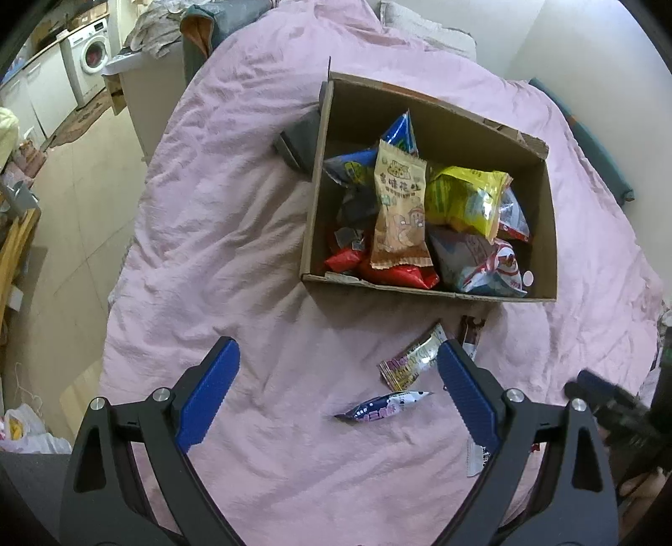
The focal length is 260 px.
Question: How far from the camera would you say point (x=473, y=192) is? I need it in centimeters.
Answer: 19.3 cm.

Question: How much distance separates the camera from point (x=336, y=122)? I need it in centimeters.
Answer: 25.0 cm from the camera.

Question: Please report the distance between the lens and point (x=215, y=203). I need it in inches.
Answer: The camera is 10.5 in from point (x=215, y=203).

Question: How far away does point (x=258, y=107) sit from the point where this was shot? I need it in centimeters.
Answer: The depth is 33.3 cm.

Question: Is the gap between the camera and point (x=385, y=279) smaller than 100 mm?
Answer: no

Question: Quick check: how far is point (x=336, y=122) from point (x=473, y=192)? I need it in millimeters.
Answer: 162 mm

